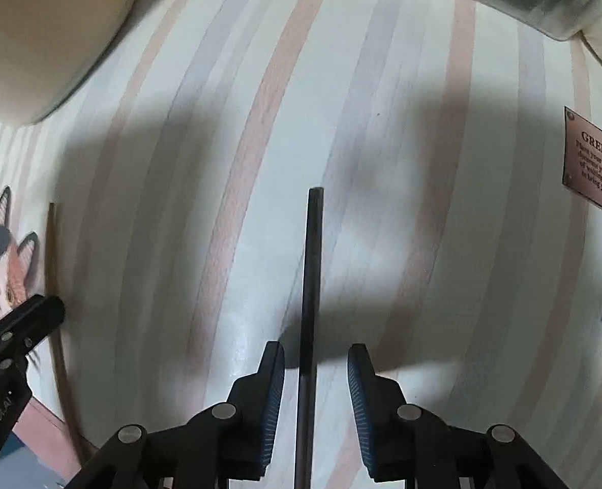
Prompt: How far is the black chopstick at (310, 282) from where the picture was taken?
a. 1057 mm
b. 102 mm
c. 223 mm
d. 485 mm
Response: b

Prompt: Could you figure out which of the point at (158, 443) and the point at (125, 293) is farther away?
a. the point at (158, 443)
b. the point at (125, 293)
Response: b

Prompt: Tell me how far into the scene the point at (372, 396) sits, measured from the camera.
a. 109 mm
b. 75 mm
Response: b

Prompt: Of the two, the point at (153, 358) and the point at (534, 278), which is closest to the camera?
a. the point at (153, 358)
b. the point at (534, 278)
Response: b

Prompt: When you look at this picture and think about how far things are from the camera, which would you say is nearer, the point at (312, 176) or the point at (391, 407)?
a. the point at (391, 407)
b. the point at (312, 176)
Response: a

